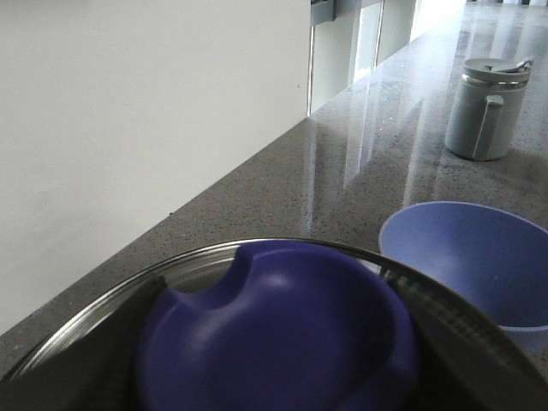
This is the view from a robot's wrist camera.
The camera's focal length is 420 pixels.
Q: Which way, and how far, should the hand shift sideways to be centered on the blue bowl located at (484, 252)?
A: Close to 20 cm to the right.
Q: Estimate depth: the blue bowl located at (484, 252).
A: 40 cm.
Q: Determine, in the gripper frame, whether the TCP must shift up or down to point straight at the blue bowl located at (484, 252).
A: It's down in the gripper's frame.
